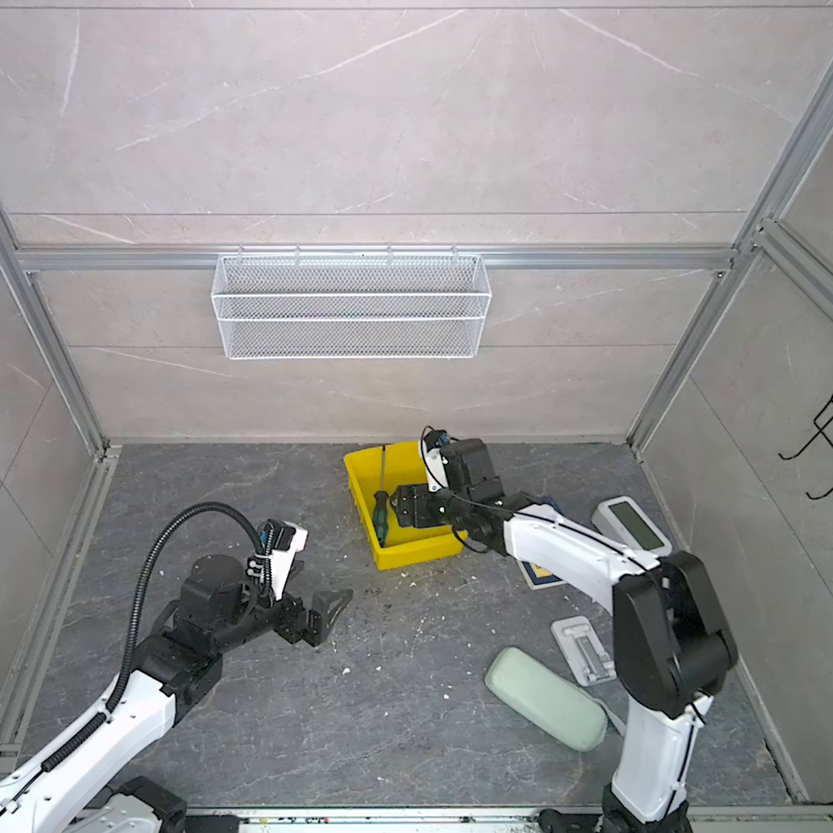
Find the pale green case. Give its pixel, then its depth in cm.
(579, 719), 83.1 cm
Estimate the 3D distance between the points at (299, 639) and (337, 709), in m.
0.233
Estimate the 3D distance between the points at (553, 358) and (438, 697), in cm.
67.8
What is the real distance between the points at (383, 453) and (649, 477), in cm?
60.6
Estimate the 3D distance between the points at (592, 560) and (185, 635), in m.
0.436
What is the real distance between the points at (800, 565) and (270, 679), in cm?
82.8
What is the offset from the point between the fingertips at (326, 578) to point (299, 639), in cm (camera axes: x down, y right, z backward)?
6.4, -3.1, 7.9
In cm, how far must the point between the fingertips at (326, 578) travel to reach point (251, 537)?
17.2
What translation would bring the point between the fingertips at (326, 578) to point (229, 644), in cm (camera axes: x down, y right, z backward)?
5.6, -10.8, 13.0
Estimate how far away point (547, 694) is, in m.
0.857
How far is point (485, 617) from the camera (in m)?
0.973
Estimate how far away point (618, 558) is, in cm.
56.3
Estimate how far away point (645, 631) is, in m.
0.506
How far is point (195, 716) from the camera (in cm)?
86.3
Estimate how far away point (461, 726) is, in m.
0.854
